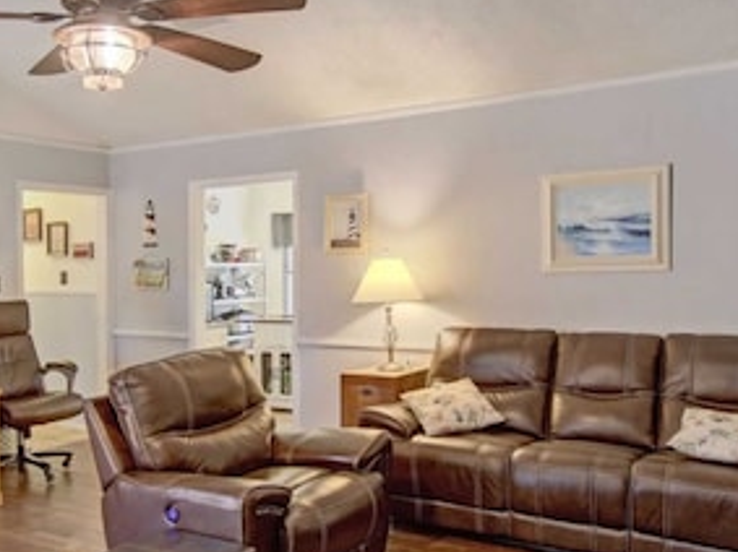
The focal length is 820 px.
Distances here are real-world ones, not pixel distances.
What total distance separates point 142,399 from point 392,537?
1627 millimetres

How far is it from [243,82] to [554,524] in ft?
11.1

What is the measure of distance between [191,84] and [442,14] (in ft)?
6.69

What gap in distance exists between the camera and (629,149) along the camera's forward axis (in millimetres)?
4906

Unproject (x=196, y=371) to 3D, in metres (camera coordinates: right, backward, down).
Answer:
(-0.78, -3.63, 0.43)

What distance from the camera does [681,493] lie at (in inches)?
146

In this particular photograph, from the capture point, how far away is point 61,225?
7.24 meters

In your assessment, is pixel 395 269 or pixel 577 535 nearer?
pixel 577 535

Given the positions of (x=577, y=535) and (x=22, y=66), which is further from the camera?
(x=22, y=66)

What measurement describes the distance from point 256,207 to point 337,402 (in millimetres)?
3668

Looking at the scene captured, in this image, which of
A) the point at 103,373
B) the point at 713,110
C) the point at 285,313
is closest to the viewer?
the point at 713,110

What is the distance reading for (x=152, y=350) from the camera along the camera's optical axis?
6.83m

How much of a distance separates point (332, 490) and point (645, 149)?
277 centimetres

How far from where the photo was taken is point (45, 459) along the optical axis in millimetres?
5589

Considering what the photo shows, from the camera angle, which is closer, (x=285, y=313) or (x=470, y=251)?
(x=470, y=251)

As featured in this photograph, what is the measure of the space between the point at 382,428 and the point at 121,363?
3.41 metres

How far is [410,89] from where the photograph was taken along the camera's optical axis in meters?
5.28

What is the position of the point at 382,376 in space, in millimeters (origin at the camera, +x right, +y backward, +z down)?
(61, -5034, 609)

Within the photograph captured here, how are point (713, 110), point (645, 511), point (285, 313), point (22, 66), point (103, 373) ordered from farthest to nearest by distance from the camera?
1. point (285, 313)
2. point (103, 373)
3. point (22, 66)
4. point (713, 110)
5. point (645, 511)

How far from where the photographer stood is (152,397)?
335 centimetres

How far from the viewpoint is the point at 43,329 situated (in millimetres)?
6927

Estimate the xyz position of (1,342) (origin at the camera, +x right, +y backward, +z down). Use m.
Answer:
(-2.62, -5.61, 0.47)

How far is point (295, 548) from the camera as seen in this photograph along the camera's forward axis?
10.0ft
